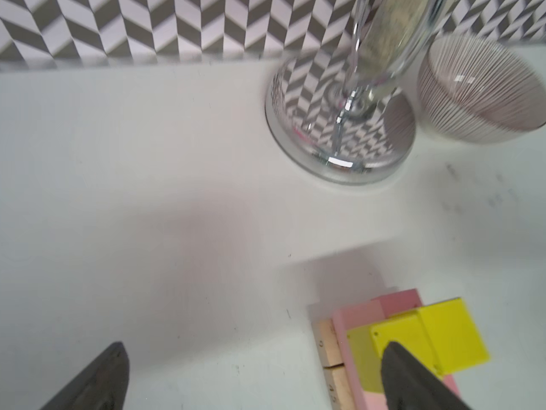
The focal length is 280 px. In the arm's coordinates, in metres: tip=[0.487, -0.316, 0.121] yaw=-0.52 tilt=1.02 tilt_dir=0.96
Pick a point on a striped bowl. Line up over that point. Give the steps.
Striped bowl: pixel (484, 98)
Spot straight below the gripper: (225, 372)
Offset right in the picture: about 0.263 m
Offset up in the picture: about 0.233 m
Picture right, in the arm's axes = (cos(yaw), sin(yaw)) = (cos(-0.52), sin(-0.52)) = (0.868, -0.497)
Picture up, in the arm's axes = (-sin(yaw), cos(yaw)) = (0.497, 0.868)
Move = offset right * picture right + offset up * picture up = 0.263 * (0.868, -0.497) + 0.233 * (0.497, 0.868) = (0.344, 0.072) m
Target = tip + move = (0.487, -0.316) + (0.344, 0.072) = (0.831, -0.244) m
Distance to move = sqrt(0.344^2 + 0.072^2) = 0.351 m
Lined up to begin with (within 0.02 m)? 0.351 >= 0.02, so no
